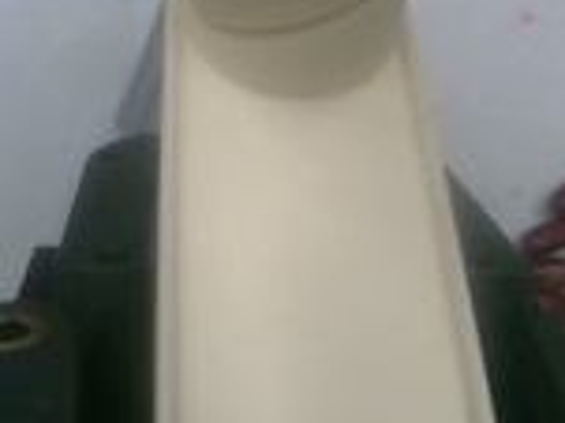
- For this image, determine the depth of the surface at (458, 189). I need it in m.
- Approximately 0.095 m.
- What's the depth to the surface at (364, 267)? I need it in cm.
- It's about 8.1 cm away.
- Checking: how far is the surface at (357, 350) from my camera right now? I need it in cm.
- The camera is 7.7 cm from the surface at (357, 350).
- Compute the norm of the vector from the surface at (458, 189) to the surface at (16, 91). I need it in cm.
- Around 12.9 cm, point to point.
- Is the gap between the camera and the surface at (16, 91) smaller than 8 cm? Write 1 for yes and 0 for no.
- 0
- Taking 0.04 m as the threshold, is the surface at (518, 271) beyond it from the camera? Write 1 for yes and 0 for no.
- 1
